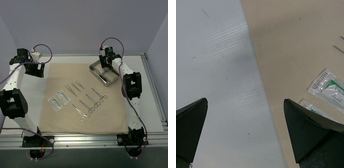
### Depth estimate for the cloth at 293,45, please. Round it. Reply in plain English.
About 28 centimetres from the camera.

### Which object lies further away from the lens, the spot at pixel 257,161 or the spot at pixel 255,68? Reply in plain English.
It's the spot at pixel 257,161.

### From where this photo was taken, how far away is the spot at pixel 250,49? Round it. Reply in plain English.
The camera is 27 centimetres from the spot at pixel 250,49.

